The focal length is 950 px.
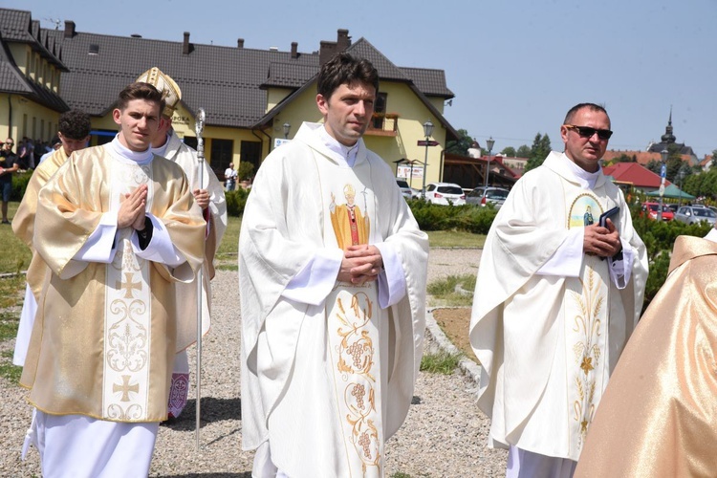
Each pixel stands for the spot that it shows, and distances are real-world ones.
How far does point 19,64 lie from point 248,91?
46.2 ft

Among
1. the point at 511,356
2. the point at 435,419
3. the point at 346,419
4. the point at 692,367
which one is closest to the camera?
the point at 692,367

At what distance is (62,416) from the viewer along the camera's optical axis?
4801 mm

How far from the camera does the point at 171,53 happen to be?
181ft

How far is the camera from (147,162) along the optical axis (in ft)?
16.5

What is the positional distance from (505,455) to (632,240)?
1.77 metres

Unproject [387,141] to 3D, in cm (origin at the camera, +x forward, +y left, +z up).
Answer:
(4859, -149, 500)

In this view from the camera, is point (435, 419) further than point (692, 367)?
Yes

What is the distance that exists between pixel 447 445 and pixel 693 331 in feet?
13.4

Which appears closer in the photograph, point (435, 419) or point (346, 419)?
point (346, 419)

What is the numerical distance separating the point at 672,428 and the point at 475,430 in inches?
172

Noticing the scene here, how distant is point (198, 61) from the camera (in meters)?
54.7

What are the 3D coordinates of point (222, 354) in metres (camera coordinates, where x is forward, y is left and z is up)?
(9.17, 1.31, -1.11)

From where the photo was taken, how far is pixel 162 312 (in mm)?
4922

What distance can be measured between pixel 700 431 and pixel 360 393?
6.90 ft

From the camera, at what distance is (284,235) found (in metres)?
4.45

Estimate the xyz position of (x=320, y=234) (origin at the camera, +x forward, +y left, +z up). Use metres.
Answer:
(4.46, 0.18, 0.02)

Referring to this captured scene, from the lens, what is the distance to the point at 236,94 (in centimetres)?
5266

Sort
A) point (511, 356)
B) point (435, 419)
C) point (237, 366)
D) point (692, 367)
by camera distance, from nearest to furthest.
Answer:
point (692, 367) < point (511, 356) < point (435, 419) < point (237, 366)

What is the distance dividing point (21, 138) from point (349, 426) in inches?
1577

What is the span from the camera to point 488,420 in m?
7.13

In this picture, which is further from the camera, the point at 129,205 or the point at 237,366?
the point at 237,366

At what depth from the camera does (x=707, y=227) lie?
17.4m
